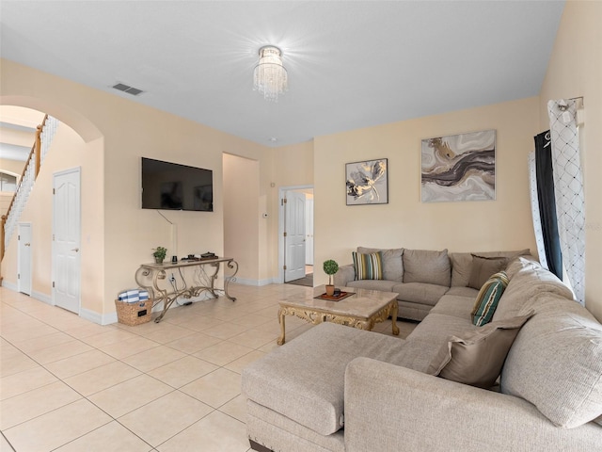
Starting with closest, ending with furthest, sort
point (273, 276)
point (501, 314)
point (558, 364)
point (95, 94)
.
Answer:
point (558, 364)
point (501, 314)
point (95, 94)
point (273, 276)

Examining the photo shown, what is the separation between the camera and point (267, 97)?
11.3 feet

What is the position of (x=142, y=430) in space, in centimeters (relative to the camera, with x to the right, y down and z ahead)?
(-96, 124, 184)

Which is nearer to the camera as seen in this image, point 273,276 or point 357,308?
point 357,308

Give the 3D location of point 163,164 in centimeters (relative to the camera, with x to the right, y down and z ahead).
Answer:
(-194, -87, 427)

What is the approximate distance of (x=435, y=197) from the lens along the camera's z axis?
14.6 ft

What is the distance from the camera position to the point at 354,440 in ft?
4.27

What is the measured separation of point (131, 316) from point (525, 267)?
422 cm

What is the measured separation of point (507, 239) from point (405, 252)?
4.23 ft

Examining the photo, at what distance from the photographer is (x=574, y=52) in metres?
2.04

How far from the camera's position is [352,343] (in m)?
1.99

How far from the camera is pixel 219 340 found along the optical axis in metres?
3.26

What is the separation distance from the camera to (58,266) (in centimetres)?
451

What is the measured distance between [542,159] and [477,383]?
2109mm

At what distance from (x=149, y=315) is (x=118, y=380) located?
1.54m

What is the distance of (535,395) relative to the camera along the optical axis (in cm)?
102

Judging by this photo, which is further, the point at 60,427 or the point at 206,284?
the point at 206,284

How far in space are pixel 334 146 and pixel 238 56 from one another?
9.11ft

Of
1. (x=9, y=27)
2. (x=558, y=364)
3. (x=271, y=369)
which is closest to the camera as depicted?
(x=558, y=364)

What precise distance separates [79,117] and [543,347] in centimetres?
461

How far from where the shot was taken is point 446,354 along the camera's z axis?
1343mm

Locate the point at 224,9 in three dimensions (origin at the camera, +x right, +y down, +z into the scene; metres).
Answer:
(-0.58, -1.62, 2.27)

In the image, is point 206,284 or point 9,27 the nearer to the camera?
point 9,27
